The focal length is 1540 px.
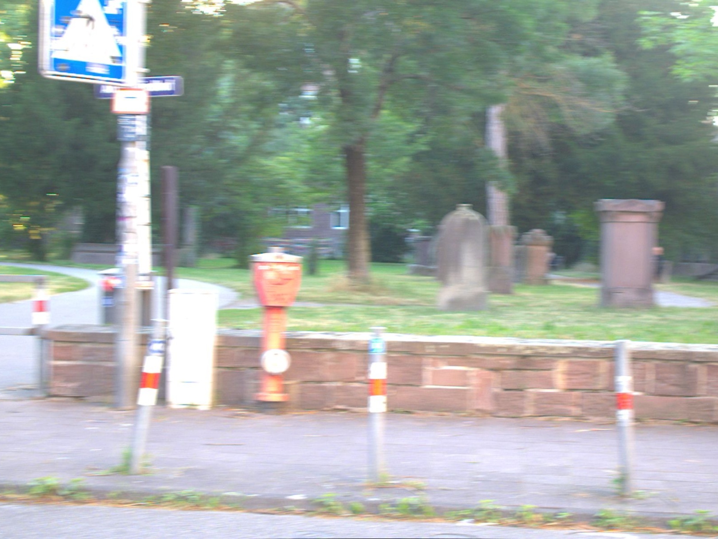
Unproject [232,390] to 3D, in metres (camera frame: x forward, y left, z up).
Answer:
(12.38, 1.02, -0.97)

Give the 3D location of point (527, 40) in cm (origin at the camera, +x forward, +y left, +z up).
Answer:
(2761, -302, 408)

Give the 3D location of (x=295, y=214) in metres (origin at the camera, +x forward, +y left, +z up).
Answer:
(58.26, 2.41, 2.09)

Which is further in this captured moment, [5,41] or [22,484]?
[5,41]

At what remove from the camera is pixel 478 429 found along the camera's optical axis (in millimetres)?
11889

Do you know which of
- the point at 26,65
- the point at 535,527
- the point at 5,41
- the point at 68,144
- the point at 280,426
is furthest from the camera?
the point at 5,41

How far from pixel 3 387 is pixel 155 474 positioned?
445 centimetres

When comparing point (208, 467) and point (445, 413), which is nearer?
point (208, 467)

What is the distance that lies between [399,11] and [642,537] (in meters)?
18.9

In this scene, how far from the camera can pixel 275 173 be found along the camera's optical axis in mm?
59640

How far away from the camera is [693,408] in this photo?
11973 millimetres

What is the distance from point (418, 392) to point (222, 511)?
3522mm

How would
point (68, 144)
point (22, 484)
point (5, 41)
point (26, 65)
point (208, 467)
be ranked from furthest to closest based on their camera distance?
point (5, 41) > point (26, 65) > point (68, 144) > point (208, 467) > point (22, 484)

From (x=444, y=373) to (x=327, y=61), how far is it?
18.0m

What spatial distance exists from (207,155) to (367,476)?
4865cm

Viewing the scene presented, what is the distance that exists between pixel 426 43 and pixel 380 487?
903 inches

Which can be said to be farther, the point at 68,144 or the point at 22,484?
the point at 68,144

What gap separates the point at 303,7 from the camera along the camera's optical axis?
31.6 meters

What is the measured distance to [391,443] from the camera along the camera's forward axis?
444 inches

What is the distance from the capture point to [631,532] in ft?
28.5

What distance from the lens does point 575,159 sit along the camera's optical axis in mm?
50088

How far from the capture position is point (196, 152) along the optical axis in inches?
2205

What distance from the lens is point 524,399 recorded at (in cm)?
1214
